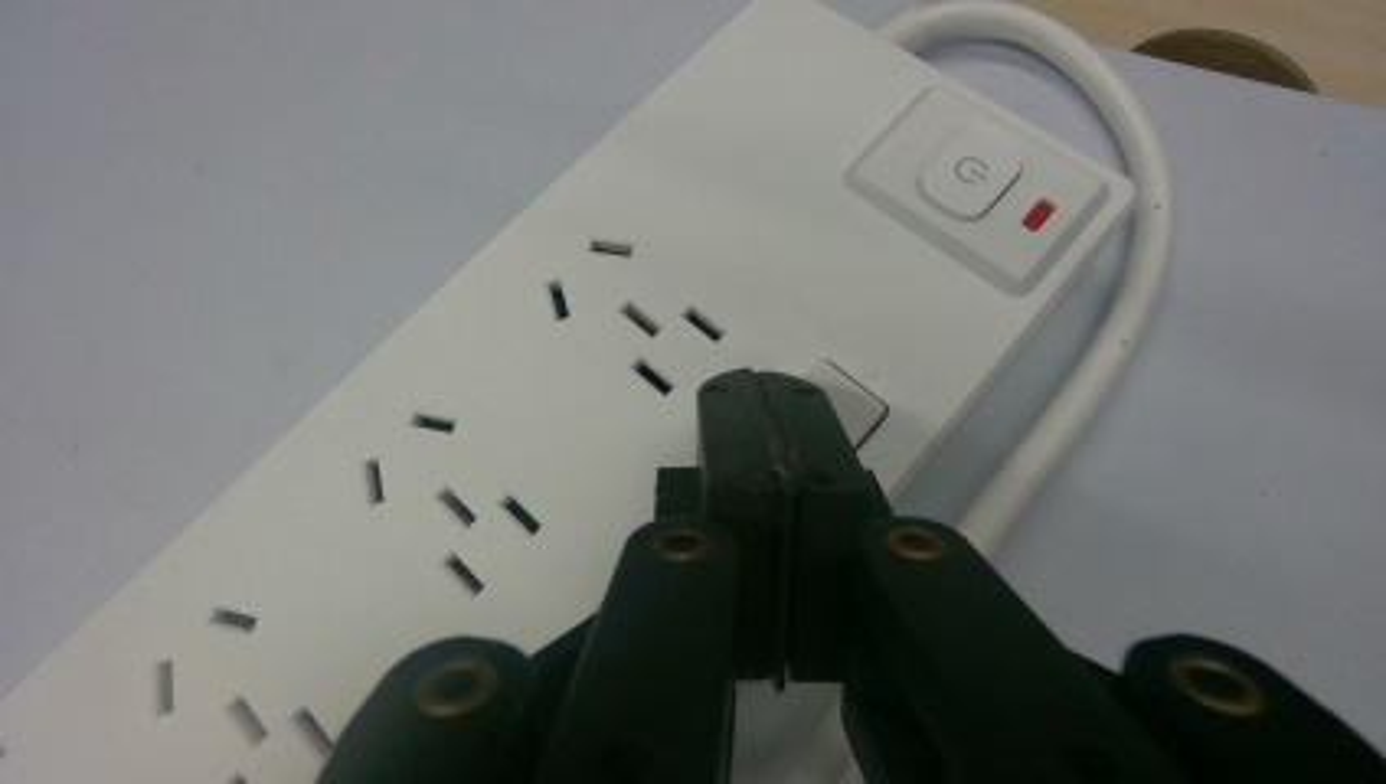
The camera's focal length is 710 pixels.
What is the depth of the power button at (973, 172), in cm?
13.3
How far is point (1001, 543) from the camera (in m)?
0.13
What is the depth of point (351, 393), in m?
0.13
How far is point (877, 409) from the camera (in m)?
0.11
